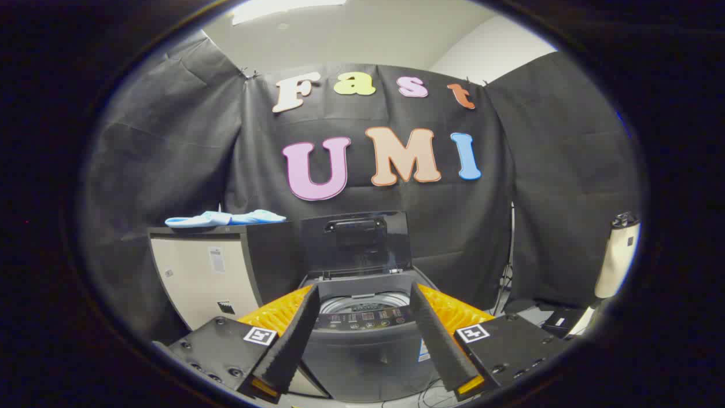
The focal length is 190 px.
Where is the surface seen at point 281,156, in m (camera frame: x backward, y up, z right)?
(-0.749, 0.239, -0.351)

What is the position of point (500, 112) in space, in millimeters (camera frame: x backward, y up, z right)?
(-855, 714, 902)

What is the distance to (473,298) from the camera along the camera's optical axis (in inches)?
31.04

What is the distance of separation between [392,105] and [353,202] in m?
0.60

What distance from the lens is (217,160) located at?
0.68m

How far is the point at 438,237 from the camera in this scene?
78.6 centimetres

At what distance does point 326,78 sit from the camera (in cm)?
80.7

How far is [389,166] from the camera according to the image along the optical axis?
0.78 metres

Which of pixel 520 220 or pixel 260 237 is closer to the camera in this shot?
pixel 260 237

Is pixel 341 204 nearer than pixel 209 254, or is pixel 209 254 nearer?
pixel 209 254

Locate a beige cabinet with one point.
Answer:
(208, 274)

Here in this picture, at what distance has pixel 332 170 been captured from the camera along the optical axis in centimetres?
75.9

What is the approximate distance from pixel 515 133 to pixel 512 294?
1167 millimetres

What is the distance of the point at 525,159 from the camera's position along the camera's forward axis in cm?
75.7

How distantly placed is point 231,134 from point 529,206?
64.10 inches

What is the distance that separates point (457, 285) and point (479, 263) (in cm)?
17.8

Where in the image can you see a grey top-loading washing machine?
(364,338)

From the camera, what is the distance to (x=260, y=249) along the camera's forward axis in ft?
1.17
